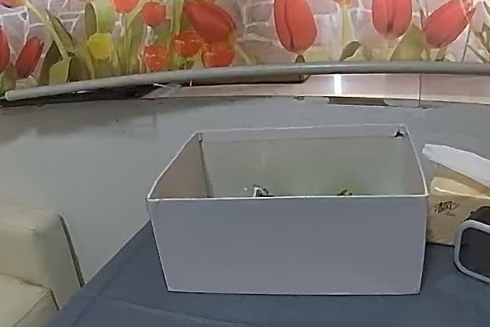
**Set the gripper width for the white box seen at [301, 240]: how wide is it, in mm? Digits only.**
280

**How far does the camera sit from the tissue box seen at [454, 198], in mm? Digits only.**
532

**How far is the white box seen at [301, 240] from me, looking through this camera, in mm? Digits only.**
486

